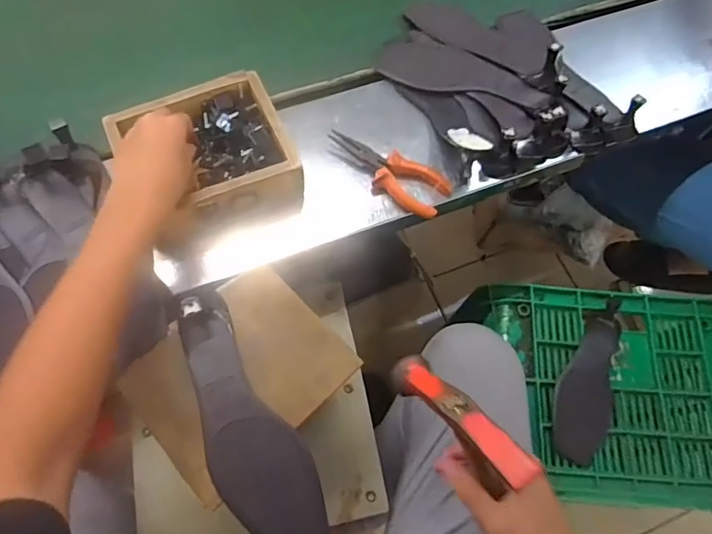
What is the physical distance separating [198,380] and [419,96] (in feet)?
1.449

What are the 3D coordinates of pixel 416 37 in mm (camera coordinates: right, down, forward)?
(83, -319, 690)

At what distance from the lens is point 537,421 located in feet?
2.398

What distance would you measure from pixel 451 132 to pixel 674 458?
0.566 m

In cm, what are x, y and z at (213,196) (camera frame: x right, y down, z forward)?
(-14.8, -7.3, 50.9)

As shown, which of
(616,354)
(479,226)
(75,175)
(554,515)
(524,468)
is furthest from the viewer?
(479,226)

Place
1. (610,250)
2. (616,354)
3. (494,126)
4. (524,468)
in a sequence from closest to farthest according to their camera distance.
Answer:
(524,468)
(494,126)
(616,354)
(610,250)

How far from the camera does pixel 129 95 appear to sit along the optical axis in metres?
0.692

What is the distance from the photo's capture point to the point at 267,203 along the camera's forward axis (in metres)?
0.550

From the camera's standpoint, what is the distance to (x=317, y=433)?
0.604m

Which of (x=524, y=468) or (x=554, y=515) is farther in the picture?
(x=554, y=515)

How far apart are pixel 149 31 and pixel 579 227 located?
1027 mm

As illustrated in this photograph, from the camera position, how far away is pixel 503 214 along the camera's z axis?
1287 mm

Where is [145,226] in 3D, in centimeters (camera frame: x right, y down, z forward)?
(-18.2, -3.5, 42.0)

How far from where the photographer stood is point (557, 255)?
1.473 metres

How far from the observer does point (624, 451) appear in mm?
719

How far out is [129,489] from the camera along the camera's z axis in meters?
0.551

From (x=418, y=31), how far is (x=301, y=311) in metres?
0.442

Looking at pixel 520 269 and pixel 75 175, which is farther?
pixel 520 269

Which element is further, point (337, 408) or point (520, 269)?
point (520, 269)

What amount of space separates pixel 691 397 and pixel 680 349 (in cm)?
7.3

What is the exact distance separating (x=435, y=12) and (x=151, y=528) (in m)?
0.744

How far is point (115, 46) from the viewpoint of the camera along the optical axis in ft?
2.269
